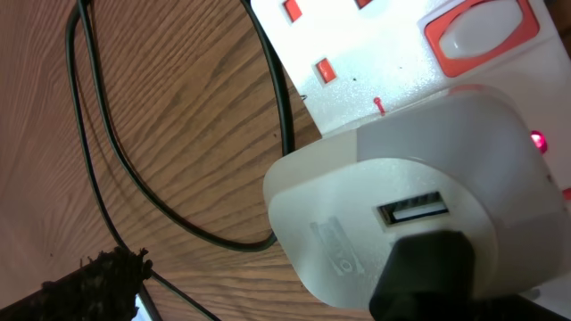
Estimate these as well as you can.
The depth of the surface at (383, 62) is 0.082 metres.
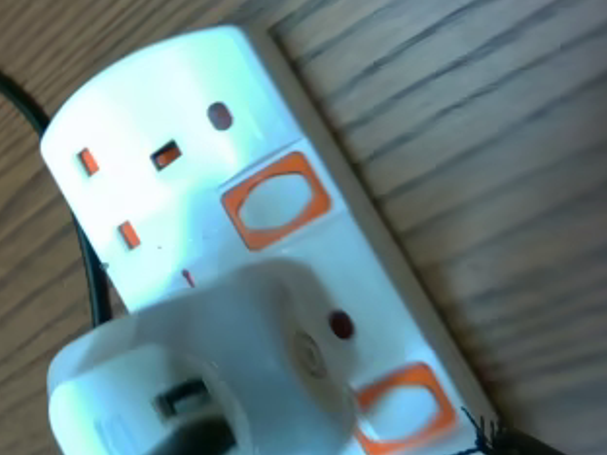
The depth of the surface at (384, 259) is 0.150 metres.
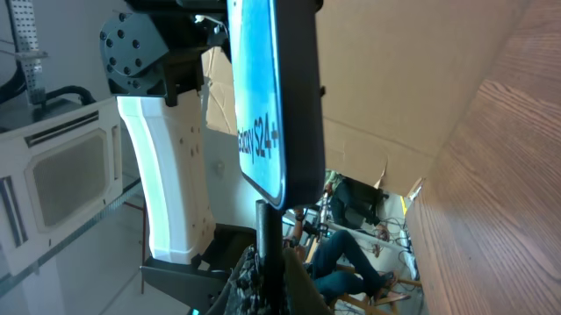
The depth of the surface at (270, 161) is 0.060 metres.
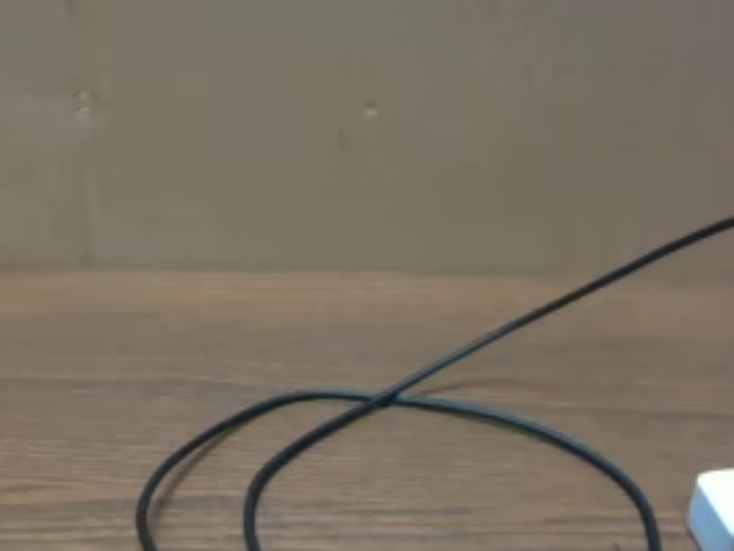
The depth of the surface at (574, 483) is 0.431 metres.
